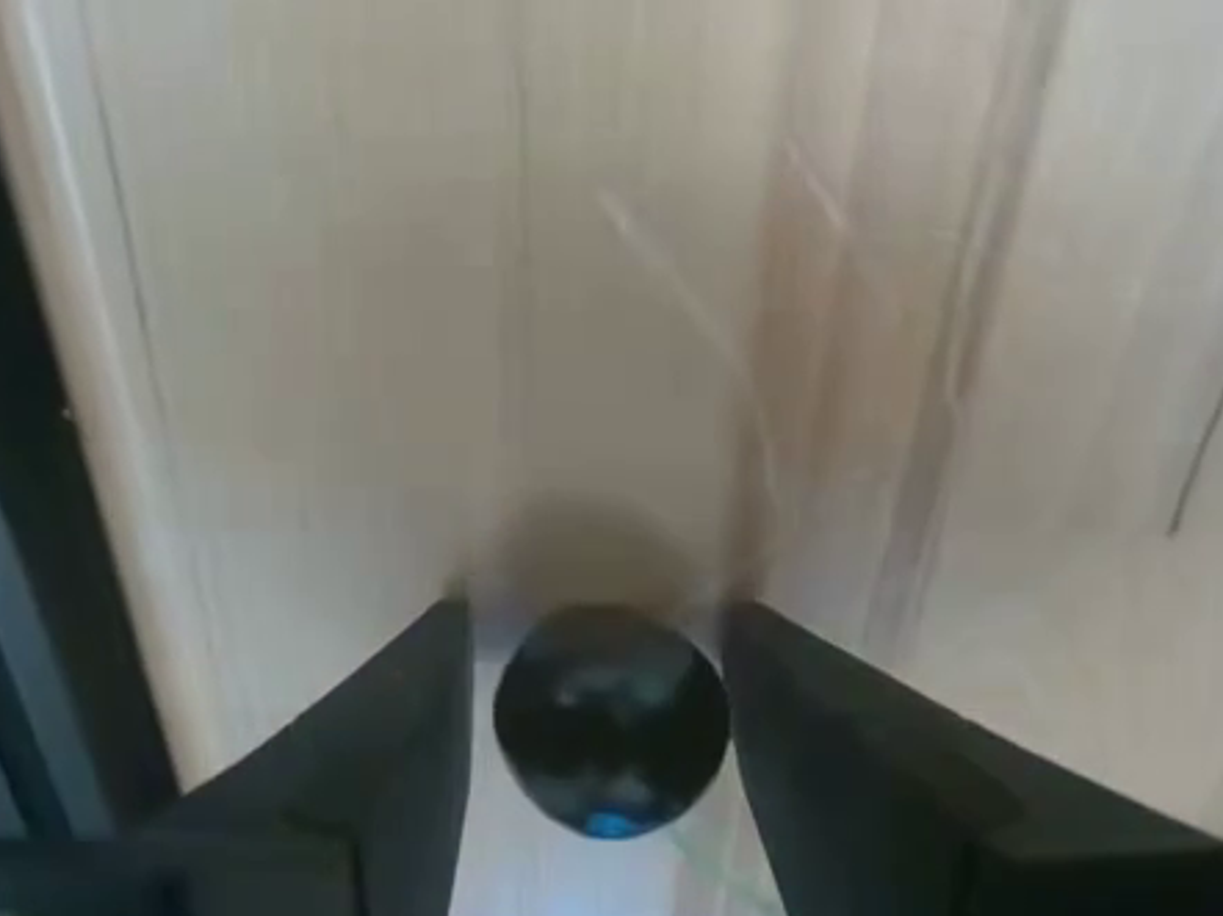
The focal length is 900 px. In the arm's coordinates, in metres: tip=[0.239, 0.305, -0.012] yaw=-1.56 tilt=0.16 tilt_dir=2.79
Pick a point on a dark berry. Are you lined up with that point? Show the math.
Dark berry: at (610, 723)
Where the gripper would land: (636, 646)
Offset right in the image ~ -0.003 m
Offset up in the image ~ 0.005 m (measured parallel to the ground, though from here the point appears below the landing spot)
Image right, in the arm's axes = (cos(yaw), sin(yaw)) = (cos(-1.56), sin(-1.56)) = (0.011, -1.000)
Image up, in the arm's axes = (-sin(yaw), cos(yaw)) = (1.000, 0.011)
Move = offset right * image right + offset up * image up = -0.003 * (0.011, -1.000) + 0.005 * (1.000, 0.011) = (0.005, 0.003) m
Goal = tip + move = (0.239, 0.305) + (0.005, 0.003) = (0.244, 0.308) m
Distance to move = sqrt(0.005**2 + 0.003**2) = 0.006 m
Lined up (within 0.02 m)? 0.006 < 0.02, so yes
